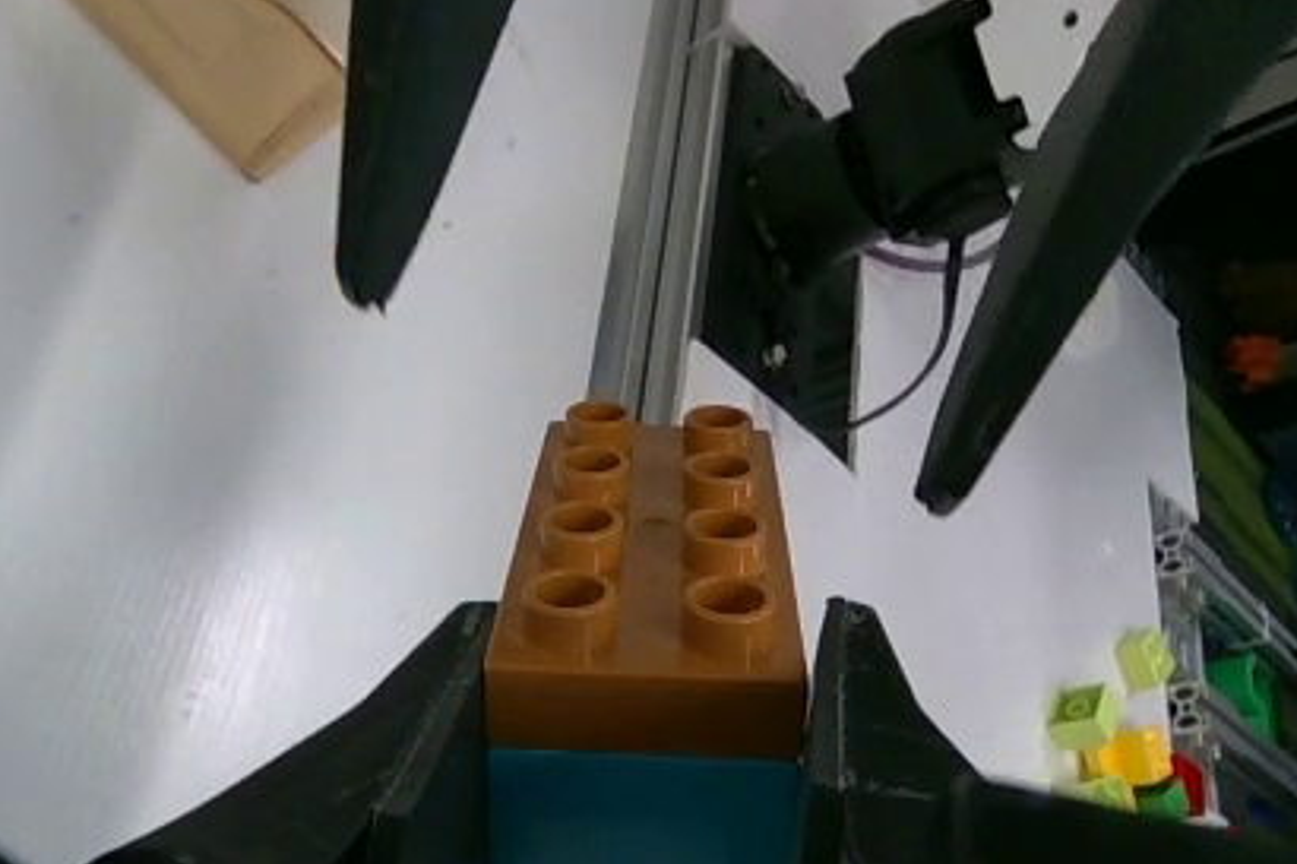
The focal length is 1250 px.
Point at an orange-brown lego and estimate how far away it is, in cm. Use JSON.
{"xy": [650, 615], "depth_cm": 13.1}
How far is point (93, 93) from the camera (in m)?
0.36
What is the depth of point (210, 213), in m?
0.38
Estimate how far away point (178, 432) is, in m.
0.35
